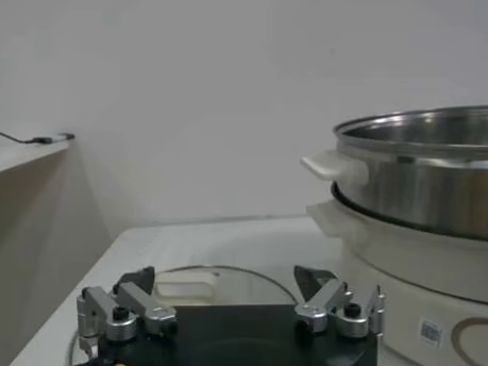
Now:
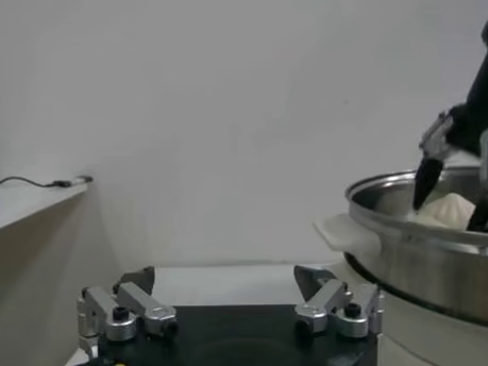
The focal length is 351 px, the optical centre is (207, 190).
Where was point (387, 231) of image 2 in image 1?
[375, 157]
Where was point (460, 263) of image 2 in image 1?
[447, 179]
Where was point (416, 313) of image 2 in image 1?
[402, 236]
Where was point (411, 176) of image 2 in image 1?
[399, 118]
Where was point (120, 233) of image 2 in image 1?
[105, 191]
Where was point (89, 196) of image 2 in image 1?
[72, 153]
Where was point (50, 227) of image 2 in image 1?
[32, 187]
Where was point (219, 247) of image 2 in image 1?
[206, 203]
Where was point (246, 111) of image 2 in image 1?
[231, 62]
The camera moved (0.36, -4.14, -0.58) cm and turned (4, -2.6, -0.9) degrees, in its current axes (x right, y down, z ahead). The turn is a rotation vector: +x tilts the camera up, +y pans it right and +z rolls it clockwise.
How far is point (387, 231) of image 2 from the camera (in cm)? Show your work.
Same point in image 1: (375, 157)
Lens distortion: small
With the camera's turn undone = (375, 157) rotated by (-4, 2.6, 0.9) degrees = (395, 184)
Shift in y = 184 − 231 = -47 px
Pixels from centre = 184 − 190 = -6 px
Depth = (focal length × move down − pixels from centre × move ahead) ÷ shift = (351 × (-4.14) − (-6) × (-0.58)) ÷ (-47) = (-1453.14 − 3.48) ÷ (-47) = -1456.62 ÷ (-47) = 31.0 cm
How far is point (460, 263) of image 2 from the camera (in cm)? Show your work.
Same point in image 1: (447, 179)
Lens distortion: small
With the camera's turn undone = (447, 179) rotated by (-4, 2.6, 0.9) degrees = (471, 208)
Shift in y = 208 − 263 = -55 px
Pixels from centre = 208 − 190 = 18 px
Depth = (focal length × move down − pixels from centre × move ahead) ÷ shift = (351 × (-4.14) − 18 × (-0.58)) ÷ (-55) = (-1453.14 − (-10.44)) ÷ (-55) = -1442.7 ÷ (-55) = 26.2 cm
